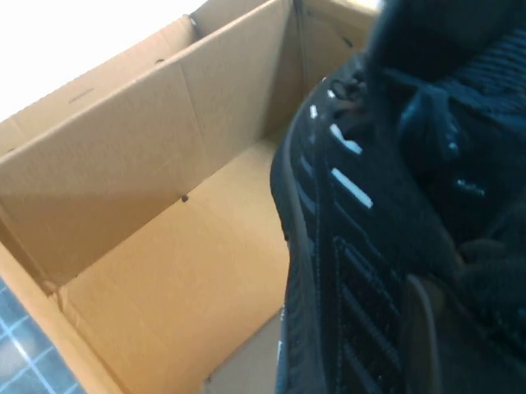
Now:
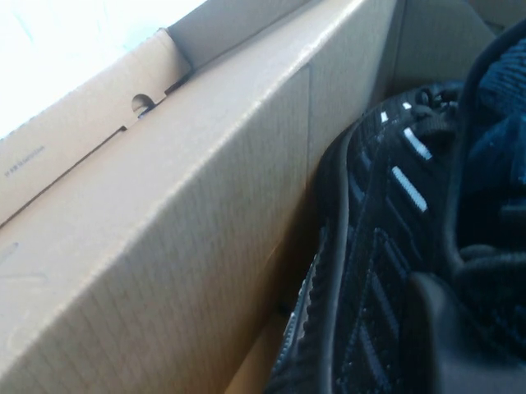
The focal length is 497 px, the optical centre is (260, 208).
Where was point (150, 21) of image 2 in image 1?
[177, 10]
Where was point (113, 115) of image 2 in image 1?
[140, 71]
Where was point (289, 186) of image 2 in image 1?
[175, 122]
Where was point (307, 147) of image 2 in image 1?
[190, 102]
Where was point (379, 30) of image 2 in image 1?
[263, 36]
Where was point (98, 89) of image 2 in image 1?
[132, 54]
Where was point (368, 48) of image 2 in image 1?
[251, 47]
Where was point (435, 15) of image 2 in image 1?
[314, 26]
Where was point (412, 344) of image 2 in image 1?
on the gripper
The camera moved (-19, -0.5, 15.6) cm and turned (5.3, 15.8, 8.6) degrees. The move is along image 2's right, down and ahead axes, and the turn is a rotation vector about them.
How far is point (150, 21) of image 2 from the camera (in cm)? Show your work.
In image 1: (177, 10)
Lens distortion: small
Corrected for the turn = (177, 10) rotated by (-5.3, -15.8, -8.6) degrees = (3, 71)
Shift in x = 3 - 150 = -147 px
Pixels from centre = 3 - 260 = -257 px
Depth = (focal length * move right - pixels from centre * move ahead) / shift = (497 * (-19) - (-257) * 15.6) / (-147) = (-9443 - (-4009.2)) / (-147) = -5433.8 / (-147) = 37.0 cm
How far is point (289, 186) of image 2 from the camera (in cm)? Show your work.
In image 1: (175, 122)
Lens distortion: small
Corrected for the turn = (175, 122) rotated by (-5.3, -15.8, -8.6) degrees = (15, 189)
Shift in x = 15 - 289 = -274 px
Pixels from centre = 15 - 260 = -245 px
Depth = (focal length * move right - pixels from centre * move ahead) / shift = (497 * (-19) - (-245) * 15.6) / (-274) = (-9443 - (-3822)) / (-274) = -5621 / (-274) = 20.5 cm
